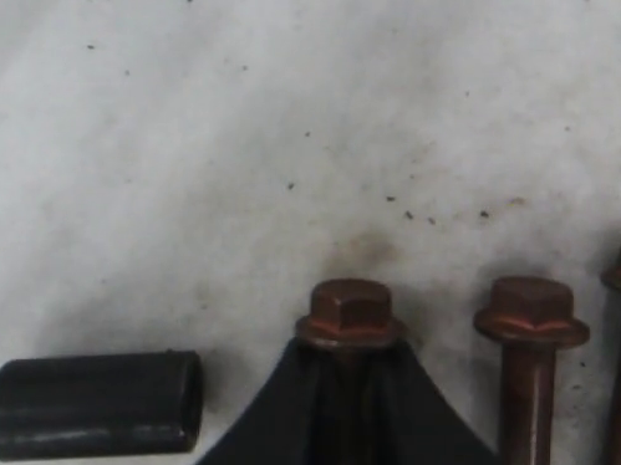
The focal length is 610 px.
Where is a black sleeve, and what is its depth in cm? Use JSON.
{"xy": [91, 404], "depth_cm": 10.6}
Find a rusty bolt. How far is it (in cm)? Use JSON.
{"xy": [352, 310], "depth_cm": 10.5}
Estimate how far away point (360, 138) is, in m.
0.120
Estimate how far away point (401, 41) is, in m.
0.120
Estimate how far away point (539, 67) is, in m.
0.121
